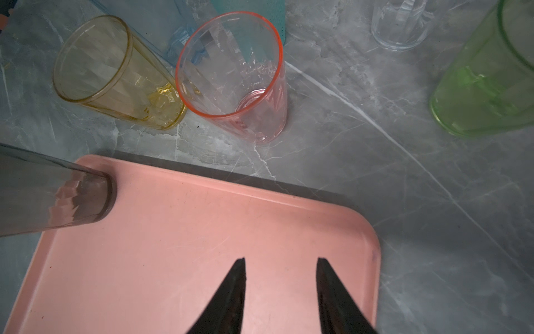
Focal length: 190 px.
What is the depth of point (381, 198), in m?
0.180
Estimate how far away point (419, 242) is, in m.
0.166
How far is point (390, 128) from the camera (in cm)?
19.2
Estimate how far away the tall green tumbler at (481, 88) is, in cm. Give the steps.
Real size ≈ 8.1 cm
Endpoints: (481, 22), (481, 134)
Apparent size = 134 - 22 = 112 px
Depth = focal length * real size / apparent size = 190 * 8.1 / 112 = 13.7 cm
